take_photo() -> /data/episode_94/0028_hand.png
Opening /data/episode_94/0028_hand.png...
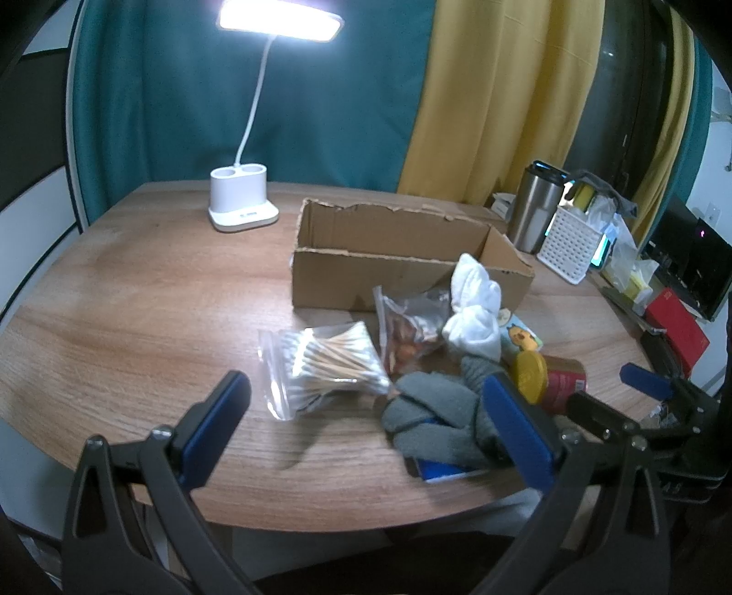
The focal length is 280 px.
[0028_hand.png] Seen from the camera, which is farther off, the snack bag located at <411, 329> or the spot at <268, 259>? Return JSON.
{"answer": "spot at <268, 259>"}
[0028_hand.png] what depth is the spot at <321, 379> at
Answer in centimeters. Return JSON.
{"answer_cm": 18.5}
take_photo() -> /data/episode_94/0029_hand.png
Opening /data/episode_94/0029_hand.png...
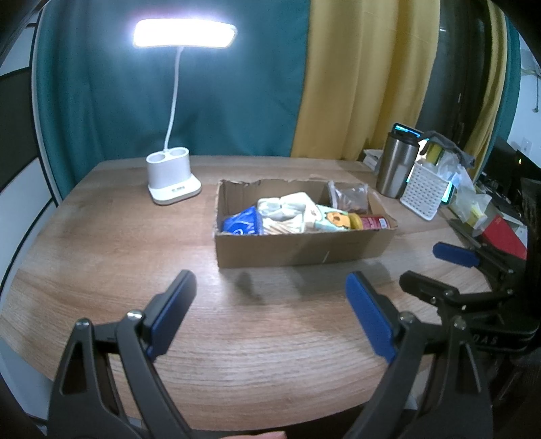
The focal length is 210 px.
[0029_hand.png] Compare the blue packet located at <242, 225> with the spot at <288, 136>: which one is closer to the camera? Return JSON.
{"answer": "blue packet located at <242, 225>"}
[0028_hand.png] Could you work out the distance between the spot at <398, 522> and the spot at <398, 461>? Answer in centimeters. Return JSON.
{"answer_cm": 4.6}
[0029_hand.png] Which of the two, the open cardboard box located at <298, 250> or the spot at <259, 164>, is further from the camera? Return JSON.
{"answer": "spot at <259, 164>"}
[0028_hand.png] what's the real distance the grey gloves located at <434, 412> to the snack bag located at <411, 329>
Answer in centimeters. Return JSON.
{"answer_cm": 7.5}
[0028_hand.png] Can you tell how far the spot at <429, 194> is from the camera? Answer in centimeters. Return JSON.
{"answer_cm": 60.4}
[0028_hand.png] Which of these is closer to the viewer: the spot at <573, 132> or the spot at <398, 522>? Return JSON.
{"answer": "spot at <398, 522>"}
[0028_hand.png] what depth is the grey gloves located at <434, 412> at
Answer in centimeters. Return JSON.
{"answer_cm": 17.0}
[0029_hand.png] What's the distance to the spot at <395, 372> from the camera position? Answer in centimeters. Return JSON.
{"answer_cm": 4.2}
